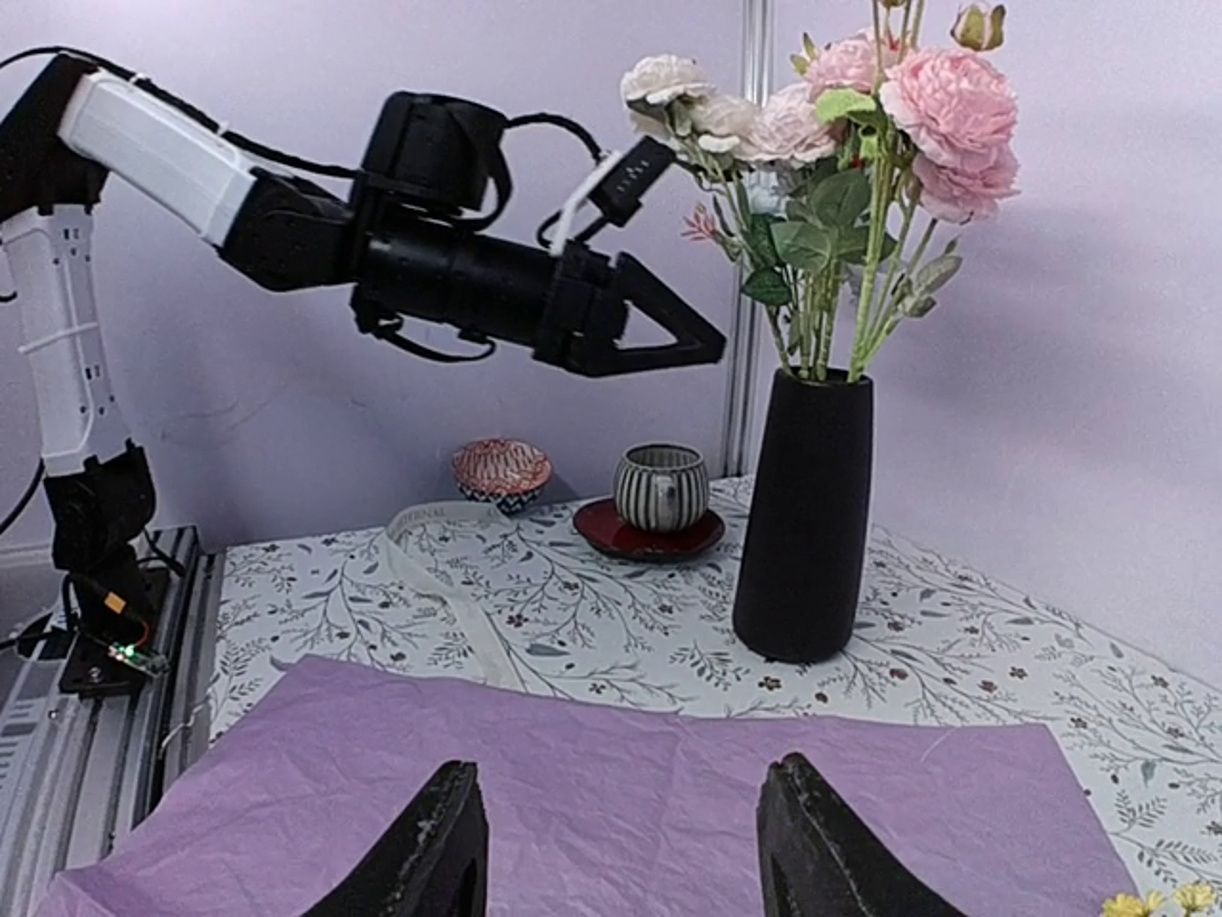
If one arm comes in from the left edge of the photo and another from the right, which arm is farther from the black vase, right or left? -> left
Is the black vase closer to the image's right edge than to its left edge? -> yes
